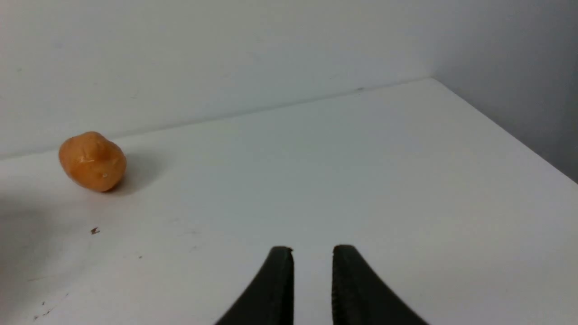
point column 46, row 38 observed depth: 50.3 cm
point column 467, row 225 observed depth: 34.7 cm
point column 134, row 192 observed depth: 45.7 cm
